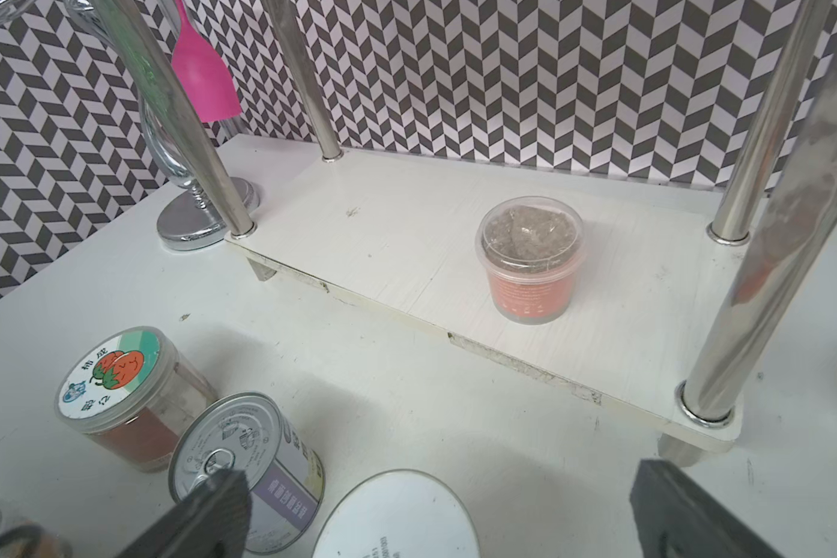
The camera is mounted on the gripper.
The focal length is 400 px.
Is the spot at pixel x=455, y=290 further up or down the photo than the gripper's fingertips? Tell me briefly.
The spot at pixel x=455, y=290 is further up in the photo.

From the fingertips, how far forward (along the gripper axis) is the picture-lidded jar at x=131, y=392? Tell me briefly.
Around 15.4 cm to go.

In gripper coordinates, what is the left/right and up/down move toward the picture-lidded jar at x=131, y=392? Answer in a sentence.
The alignment correction needed for the picture-lidded jar at x=131, y=392 in gripper coordinates is 21.3 cm left and 13.1 cm down.

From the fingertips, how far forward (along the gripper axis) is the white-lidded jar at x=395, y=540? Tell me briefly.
Around 5.1 cm to go.

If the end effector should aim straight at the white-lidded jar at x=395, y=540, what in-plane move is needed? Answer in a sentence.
The move is 1.5 cm left and 11.3 cm down.

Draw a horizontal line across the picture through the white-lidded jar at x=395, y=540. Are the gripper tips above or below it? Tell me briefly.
The gripper tips appear above the white-lidded jar at x=395, y=540 in the picture.

